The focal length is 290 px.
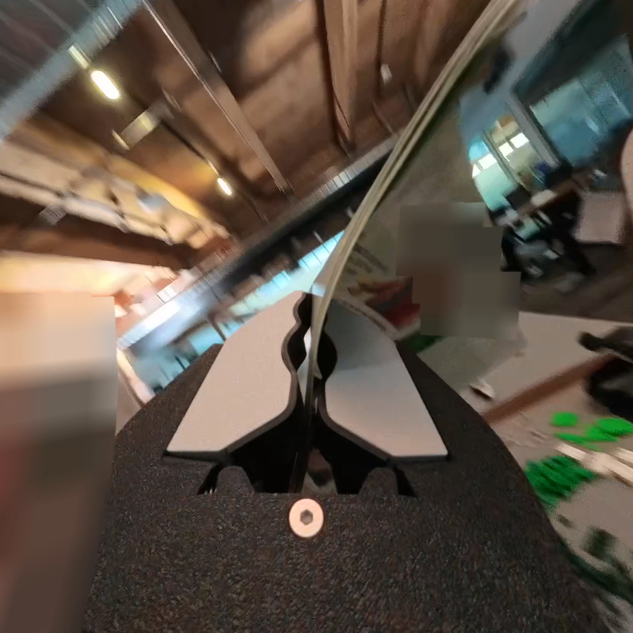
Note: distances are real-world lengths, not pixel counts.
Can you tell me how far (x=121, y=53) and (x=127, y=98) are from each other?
1.189ft

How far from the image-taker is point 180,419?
6.9cm

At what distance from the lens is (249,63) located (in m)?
2.76

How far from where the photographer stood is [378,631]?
0.125 feet

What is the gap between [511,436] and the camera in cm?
53.5

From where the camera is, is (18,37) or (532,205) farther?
(532,205)

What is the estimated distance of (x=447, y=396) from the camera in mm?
77

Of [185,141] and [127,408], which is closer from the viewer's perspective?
[185,141]

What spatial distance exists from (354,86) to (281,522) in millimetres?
4263

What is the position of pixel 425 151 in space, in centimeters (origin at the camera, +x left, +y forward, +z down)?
(-3.9, 10.5, -5.9)

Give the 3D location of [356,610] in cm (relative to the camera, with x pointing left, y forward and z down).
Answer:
(-0.5, 4.0, 4.1)

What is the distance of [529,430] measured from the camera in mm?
526

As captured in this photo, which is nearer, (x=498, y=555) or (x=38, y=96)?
(x=498, y=555)

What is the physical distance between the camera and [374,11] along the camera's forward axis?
3083 mm

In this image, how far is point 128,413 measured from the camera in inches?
171.01

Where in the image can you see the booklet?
(412, 169)

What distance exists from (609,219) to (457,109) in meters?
3.51

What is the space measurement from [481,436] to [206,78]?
304.7cm
